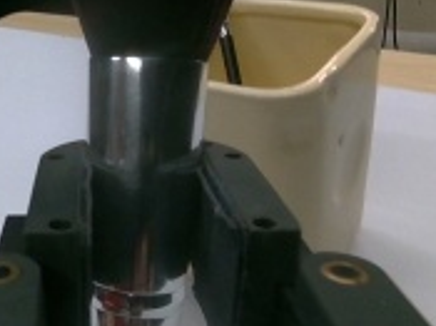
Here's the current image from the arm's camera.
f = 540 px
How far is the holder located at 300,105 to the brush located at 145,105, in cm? around 10.5 cm
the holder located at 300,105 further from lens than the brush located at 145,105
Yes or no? yes
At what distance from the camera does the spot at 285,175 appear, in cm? around 19.1 cm
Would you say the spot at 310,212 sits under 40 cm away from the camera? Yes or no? yes
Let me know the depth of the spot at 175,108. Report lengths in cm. around 8.1 cm
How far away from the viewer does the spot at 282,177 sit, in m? around 0.192 m
